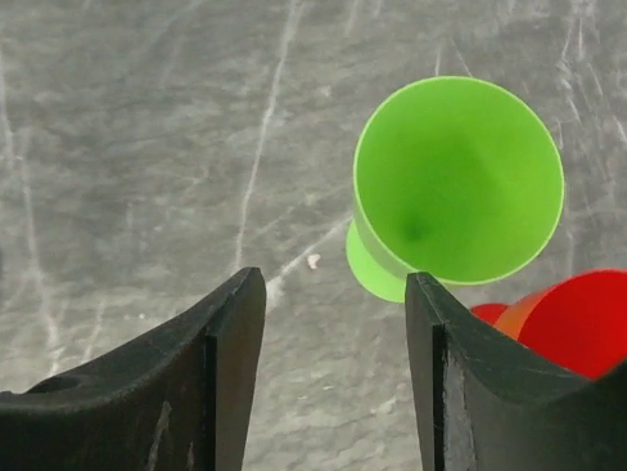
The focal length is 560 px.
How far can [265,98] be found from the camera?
394mm

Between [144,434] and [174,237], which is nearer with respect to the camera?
[144,434]

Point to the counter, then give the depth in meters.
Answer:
(122,101), 0.395 meters

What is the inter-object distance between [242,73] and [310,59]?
0.163 feet

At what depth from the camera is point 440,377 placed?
3.29 inches

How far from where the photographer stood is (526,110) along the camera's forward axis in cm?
21.3

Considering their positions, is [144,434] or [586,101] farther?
[586,101]

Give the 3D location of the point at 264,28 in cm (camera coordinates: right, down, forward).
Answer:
(-3.6, -15.0, 40.4)

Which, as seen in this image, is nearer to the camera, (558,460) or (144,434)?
(558,460)

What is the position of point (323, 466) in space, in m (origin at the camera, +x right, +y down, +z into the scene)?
(0.007, 0.142, 0.350)

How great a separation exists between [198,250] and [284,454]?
5.53 inches

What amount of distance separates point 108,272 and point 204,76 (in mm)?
149

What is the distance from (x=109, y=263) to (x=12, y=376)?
8.9 cm

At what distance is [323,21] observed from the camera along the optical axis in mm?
404

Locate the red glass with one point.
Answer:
(605, 319)

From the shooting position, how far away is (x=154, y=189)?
1.257 feet

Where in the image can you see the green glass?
(456, 184)

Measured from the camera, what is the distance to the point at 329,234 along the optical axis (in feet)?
1.233

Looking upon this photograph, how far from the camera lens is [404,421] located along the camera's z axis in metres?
0.354

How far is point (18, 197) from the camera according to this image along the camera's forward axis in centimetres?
38.4
